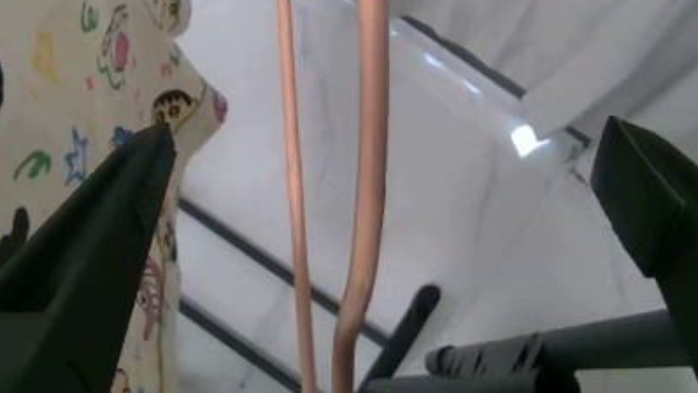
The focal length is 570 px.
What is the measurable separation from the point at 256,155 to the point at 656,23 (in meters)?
0.706

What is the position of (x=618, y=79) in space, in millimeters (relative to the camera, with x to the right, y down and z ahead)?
(438, -190, 915)

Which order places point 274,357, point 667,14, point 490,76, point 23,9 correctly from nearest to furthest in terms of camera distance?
point 23,9
point 667,14
point 274,357
point 490,76

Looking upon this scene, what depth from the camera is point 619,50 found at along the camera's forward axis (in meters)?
0.886

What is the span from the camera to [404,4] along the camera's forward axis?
3.764ft

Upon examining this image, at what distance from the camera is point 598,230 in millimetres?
1124

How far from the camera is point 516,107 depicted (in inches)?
45.85

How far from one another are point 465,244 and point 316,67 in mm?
463

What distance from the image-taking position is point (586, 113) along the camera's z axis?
1.058 m

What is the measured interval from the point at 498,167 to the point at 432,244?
0.702 ft

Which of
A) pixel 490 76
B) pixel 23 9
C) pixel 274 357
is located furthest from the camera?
pixel 490 76

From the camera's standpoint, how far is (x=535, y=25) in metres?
1.022

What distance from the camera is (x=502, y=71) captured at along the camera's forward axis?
3.780 ft

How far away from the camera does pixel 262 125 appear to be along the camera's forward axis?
110.5 centimetres

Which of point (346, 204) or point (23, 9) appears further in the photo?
point (346, 204)

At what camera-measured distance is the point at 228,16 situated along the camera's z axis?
116.6cm

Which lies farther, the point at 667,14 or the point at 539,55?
the point at 539,55

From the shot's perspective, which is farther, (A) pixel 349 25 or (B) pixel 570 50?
(A) pixel 349 25

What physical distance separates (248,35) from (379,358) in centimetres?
68.5

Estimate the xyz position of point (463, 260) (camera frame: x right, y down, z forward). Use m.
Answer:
(0.212, 0.118, 1.073)

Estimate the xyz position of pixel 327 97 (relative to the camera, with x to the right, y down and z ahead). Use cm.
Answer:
(-4.7, -20.1, 113.9)

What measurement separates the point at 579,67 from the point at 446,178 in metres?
0.316

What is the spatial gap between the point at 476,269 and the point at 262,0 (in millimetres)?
706
